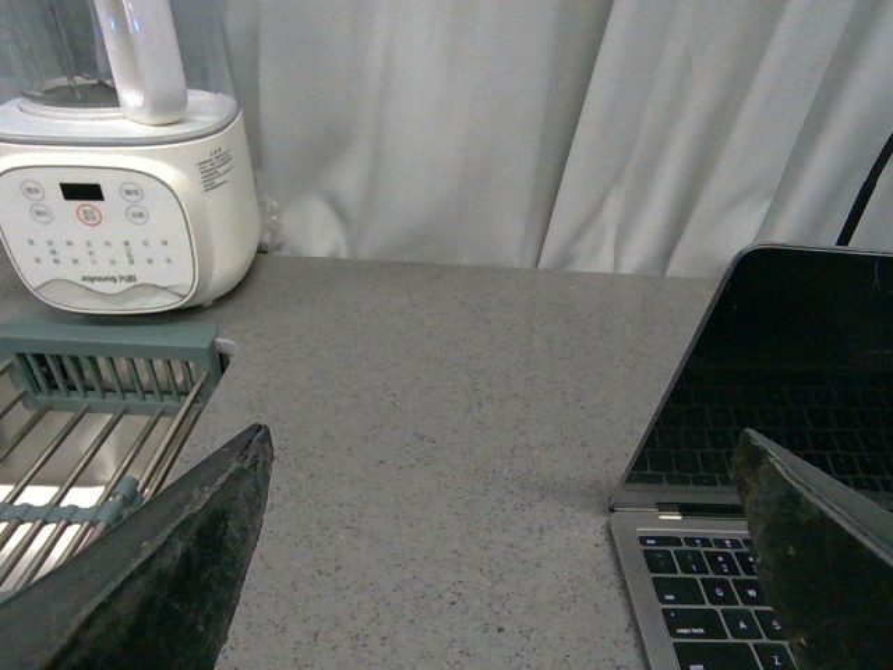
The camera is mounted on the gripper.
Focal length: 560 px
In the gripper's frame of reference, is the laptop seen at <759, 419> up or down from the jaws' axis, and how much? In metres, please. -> 0.111 down
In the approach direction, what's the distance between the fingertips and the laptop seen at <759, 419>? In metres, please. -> 0.149
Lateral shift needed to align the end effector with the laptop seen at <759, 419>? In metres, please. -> 0.152 right
